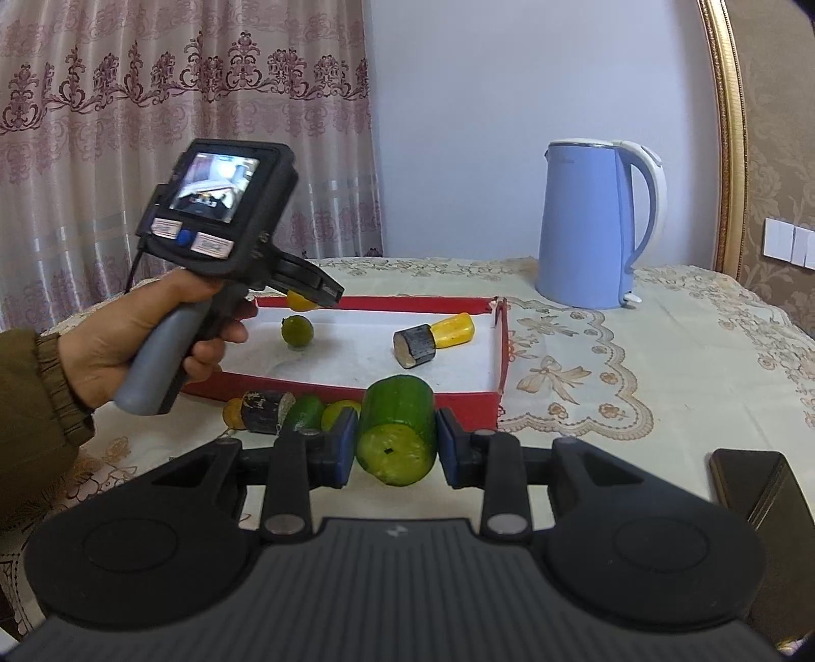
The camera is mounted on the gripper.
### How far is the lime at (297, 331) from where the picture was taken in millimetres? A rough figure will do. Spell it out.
Four hundred two millimetres

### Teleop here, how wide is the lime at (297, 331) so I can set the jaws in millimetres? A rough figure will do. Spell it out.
Thirty-seven millimetres

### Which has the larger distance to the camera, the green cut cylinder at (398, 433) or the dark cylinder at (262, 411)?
The dark cylinder

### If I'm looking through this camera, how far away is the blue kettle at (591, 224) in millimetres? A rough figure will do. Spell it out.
Four hundred forty-six millimetres

